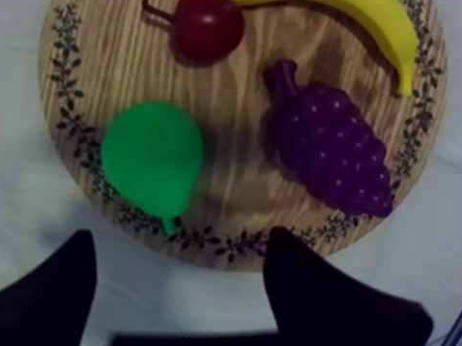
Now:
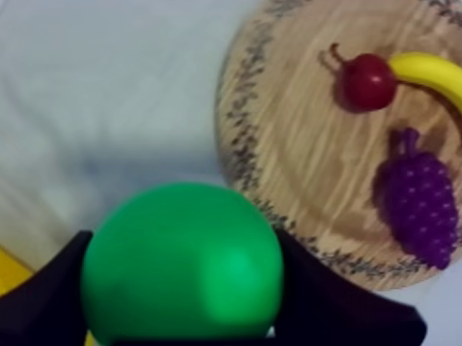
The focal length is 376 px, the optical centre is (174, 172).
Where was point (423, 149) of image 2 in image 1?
[312, 79]
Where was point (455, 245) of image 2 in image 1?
[397, 180]
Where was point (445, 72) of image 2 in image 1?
out of view
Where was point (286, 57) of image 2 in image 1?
[101, 34]
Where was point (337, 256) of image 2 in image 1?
[246, 239]
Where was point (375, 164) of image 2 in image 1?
[257, 117]
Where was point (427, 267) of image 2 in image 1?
[369, 216]
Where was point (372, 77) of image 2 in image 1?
[204, 18]
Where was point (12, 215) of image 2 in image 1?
out of view
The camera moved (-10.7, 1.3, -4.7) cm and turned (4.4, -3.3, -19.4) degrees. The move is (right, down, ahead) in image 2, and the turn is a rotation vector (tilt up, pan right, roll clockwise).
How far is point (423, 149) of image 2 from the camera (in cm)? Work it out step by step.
Match in image 1: (312, 79)
Lens distortion: too large to triangulate
Depth ~ 30.8 cm
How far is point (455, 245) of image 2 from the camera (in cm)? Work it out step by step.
Match in image 1: (397, 180)
Lens distortion: too large to triangulate
Depth ~ 30.2 cm
